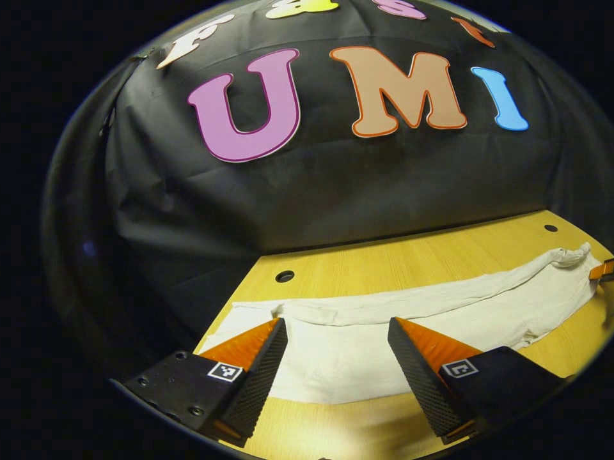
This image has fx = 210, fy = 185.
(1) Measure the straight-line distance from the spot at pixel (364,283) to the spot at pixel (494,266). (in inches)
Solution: 12.4 inches
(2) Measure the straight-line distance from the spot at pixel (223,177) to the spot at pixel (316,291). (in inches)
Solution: 15.4 inches
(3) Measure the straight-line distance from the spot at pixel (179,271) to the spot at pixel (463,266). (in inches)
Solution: 33.2 inches
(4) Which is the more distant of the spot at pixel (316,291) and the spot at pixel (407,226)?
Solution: the spot at pixel (407,226)
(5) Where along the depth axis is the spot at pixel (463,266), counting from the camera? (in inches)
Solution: 14.1 inches
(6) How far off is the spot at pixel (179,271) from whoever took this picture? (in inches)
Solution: 23.8 inches
